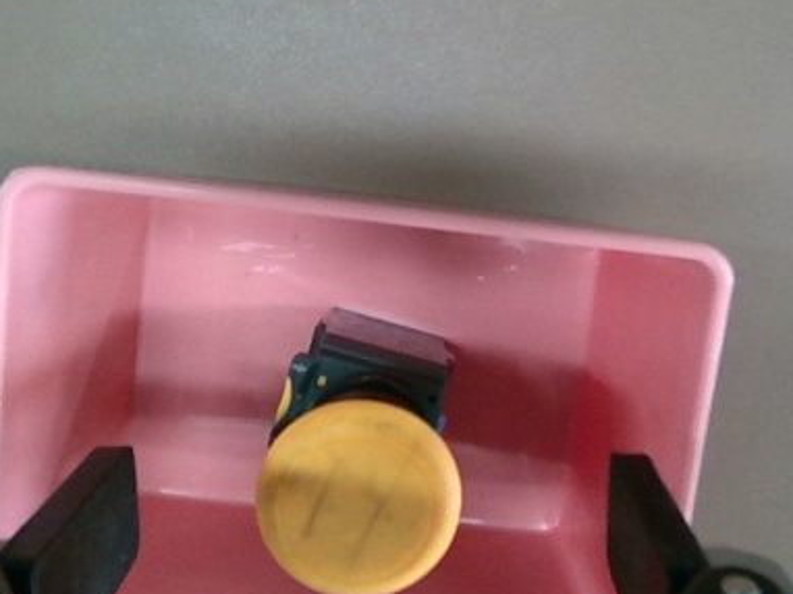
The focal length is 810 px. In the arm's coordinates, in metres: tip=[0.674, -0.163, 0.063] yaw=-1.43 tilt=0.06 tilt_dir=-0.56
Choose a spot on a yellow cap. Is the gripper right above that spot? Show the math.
Yellow cap: pixel (360, 507)
Going straight down, the gripper lands at: (379, 472)
Gap right in the image ≈ -0.003 m
Gap up in the image ≈ -0.001 m
Image right, in the arm's axes = (cos(yaw), sin(yaw)) = (cos(-1.43), sin(-1.43)) = (0.140, -0.990)
Image up, in the arm's axes = (-sin(yaw), cos(yaw)) = (0.990, 0.140)
Move = gap right * image right + gap up * image up = -0.003 * (0.140, -0.990) + (-0.001) * (0.990, 0.140) = (-0.001, 0.003) m
New position = tip + move = (0.674, -0.163) + (-0.001, 0.003) = (0.673, -0.160) m
Distance to move = sqrt((-0.001)^2 + 0.003^2) = 0.003 m
Lined up (within 0.02 m)? 0.003 < 0.02, so yes
